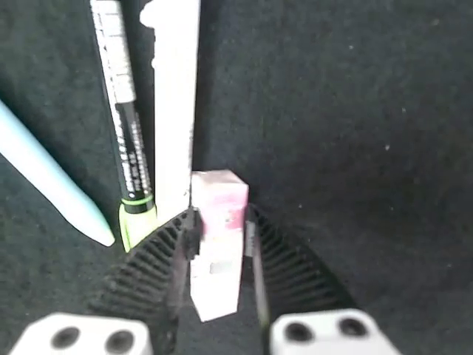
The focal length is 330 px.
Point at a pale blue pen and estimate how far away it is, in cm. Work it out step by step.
Location: (44, 178)
Edge pixels: (37, 188), (60, 168)
Apparent size = √((60 - 37)² + (188 - 168)²) = 30 px
True size ≈ 1.1 cm
Depth = focal length · true size / apparent size = 330 · 1.1 / 30 = 12.1 cm
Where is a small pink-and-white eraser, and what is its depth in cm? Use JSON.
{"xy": [219, 198], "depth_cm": 11.5}
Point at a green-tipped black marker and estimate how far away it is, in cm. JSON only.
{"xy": [127, 141], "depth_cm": 11.2}
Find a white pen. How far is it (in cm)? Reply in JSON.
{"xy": [176, 97], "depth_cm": 10.4}
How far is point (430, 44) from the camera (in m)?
0.098
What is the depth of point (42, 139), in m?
0.118
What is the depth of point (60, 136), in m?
0.117
